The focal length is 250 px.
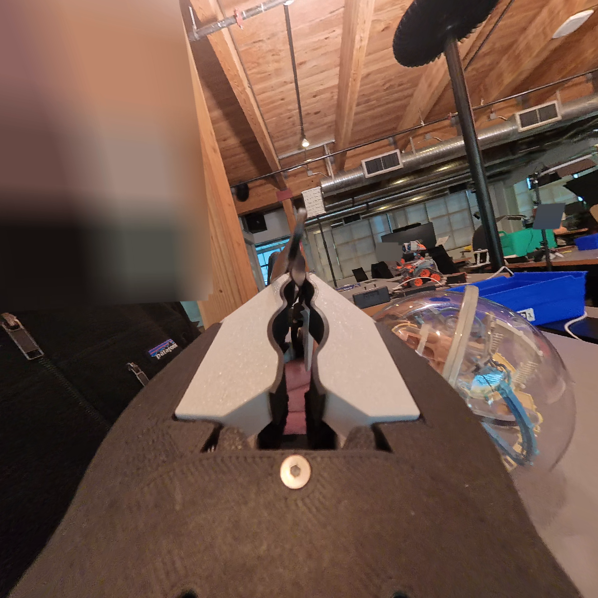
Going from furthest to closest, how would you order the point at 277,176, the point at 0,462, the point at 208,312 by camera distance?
the point at 277,176 > the point at 208,312 > the point at 0,462

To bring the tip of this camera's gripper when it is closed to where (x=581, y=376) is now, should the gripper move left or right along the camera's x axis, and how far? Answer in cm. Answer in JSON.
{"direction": "right", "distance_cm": 42.4}

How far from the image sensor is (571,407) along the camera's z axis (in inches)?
7.65

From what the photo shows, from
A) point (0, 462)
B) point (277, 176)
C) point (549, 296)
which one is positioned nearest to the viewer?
point (0, 462)

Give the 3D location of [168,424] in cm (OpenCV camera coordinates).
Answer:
(-3.2, 3.1, 6.1)

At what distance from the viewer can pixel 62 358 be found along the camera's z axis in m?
0.214

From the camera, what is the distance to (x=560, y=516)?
0.687 feet

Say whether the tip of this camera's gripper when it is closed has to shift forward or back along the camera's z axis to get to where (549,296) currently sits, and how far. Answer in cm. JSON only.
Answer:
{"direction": "forward", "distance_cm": 42.6}

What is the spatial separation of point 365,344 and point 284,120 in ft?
14.975

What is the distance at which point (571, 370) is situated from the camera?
1.296 feet

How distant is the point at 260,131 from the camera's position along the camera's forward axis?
3283mm

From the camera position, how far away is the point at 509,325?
0.211 metres

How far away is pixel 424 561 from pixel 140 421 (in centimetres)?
6.4

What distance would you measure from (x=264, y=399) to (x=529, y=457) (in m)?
0.229

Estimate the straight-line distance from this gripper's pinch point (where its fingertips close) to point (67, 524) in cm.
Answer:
12.8

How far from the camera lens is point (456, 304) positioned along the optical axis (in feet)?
0.772

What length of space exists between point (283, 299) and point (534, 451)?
0.217 meters

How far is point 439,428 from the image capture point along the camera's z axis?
0.061 meters

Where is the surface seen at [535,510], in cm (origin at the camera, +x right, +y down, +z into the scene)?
(20.6, 18.5, 21.9)

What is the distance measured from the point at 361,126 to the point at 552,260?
3.845 metres

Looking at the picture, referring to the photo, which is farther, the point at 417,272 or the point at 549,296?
the point at 417,272

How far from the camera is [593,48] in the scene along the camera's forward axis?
3623 mm

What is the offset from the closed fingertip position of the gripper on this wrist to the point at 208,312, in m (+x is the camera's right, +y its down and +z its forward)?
(-0.312, 0.062, 0.708)

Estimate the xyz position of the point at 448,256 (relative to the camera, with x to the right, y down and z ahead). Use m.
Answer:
(1.552, -0.439, 2.607)

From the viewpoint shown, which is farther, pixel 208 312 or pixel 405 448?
pixel 208 312

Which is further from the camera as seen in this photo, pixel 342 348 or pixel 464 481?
pixel 342 348

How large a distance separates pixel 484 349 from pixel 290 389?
166mm
